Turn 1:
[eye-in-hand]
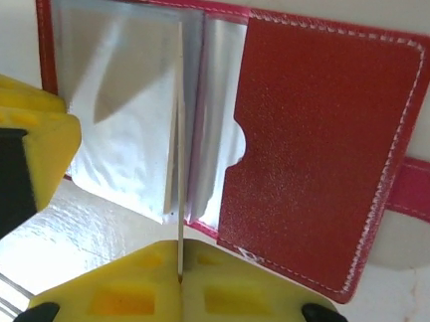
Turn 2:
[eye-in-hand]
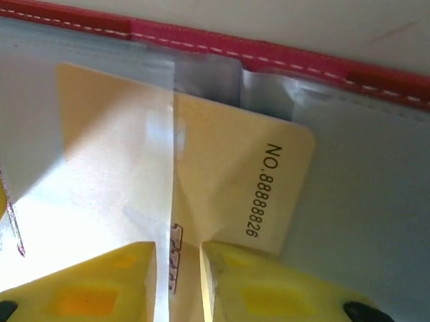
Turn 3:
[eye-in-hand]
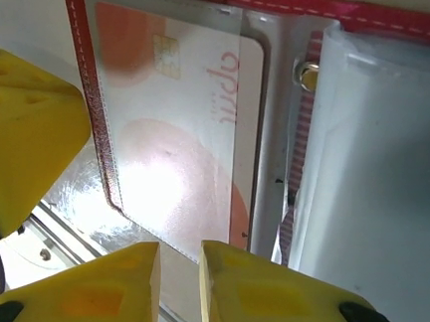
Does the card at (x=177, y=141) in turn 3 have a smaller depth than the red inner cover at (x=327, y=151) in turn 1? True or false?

True

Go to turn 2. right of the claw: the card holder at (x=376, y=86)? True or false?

True

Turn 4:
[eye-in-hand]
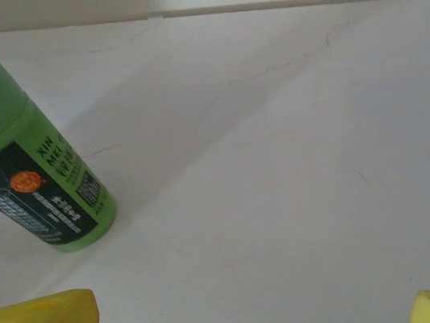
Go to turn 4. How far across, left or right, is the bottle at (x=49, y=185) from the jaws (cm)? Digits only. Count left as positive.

+10.7

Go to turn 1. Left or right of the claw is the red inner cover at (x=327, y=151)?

right

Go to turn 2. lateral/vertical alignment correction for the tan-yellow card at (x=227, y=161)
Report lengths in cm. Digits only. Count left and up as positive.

[-0.9, +3.1]

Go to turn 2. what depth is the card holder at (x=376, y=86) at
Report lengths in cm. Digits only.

6.1

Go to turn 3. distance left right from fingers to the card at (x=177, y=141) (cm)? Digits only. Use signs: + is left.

+0.1

